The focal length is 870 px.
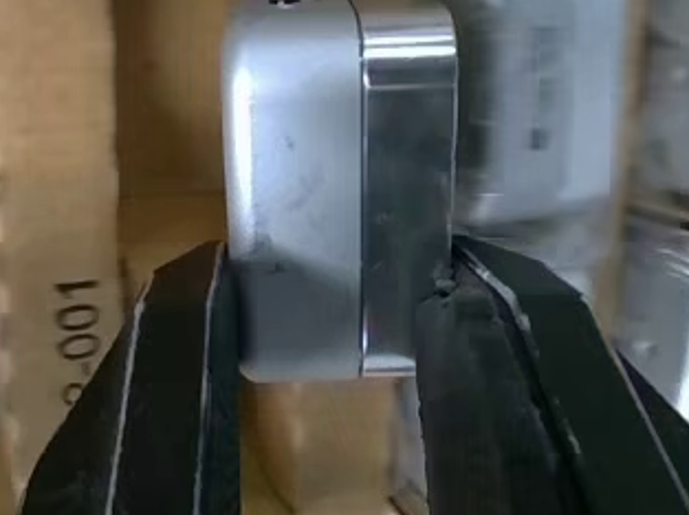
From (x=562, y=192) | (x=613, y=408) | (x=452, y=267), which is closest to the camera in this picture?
(x=613, y=408)

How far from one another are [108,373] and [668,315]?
0.350ft

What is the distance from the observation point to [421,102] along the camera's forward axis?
0.272 ft

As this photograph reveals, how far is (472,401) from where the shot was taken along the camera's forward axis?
7.5 cm

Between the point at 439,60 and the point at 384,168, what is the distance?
11mm

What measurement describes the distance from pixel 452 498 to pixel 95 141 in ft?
0.194

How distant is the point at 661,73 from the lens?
0.141m

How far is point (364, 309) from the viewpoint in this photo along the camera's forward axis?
0.090 meters

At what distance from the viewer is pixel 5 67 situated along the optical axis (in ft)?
0.323

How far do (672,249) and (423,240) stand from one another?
0.075m

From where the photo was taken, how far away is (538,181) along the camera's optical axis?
12.3 centimetres

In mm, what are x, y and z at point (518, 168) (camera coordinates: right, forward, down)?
(23, 121, -12)

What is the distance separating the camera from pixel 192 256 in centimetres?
9.1

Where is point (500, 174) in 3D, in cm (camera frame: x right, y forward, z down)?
(2.1, 12.0, -1.1)

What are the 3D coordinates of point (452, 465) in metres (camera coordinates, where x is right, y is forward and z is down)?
(0.009, 0.081, 0.018)

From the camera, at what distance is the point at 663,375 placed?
0.506ft

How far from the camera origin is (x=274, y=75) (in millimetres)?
80

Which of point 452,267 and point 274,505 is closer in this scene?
point 452,267

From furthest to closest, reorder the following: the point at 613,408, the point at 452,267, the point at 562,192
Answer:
1. the point at 562,192
2. the point at 452,267
3. the point at 613,408

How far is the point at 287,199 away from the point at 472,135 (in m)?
0.041

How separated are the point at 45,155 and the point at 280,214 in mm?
36

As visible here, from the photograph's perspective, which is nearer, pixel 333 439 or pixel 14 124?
pixel 14 124

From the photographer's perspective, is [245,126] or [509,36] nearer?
[245,126]
